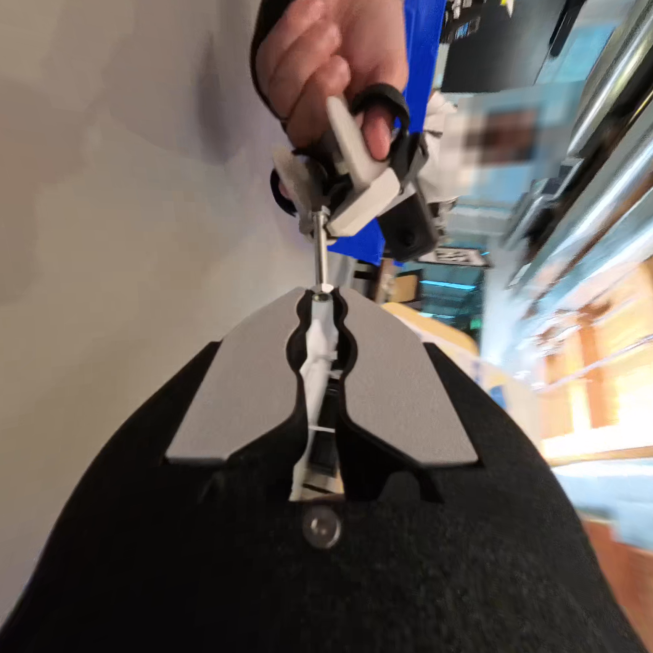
**In three-dimensional space, how far apart are pixel [329, 225] and pixel [369, 269]? I need it in mm.**
Around 3205mm.

**In three-dimensional space, how far apart are pixel [365, 73] and pixel [618, 333]? I need it in mm.**
Around 4913mm.

**In three-dimensional space, how far apart are pixel [517, 57] and pixel [287, 95]? I need it in mm.**
Around 4382mm.

**How far away does pixel [280, 327] sit from the point where this was shot? I need it in mm.**
Around 101mm.

**How far away from the viewer does pixel [287, 95] sit? I need it in mm.**
Around 181mm.

**Please report the distance between the lens and pixel [369, 269]. I need it in mm.**
Around 3267mm.

**i need the depth for pixel [329, 225]
I need it in mm.**
Around 145mm.

**Find the depth of pixel [618, 333]. I need it in mm.**
Around 3685mm.

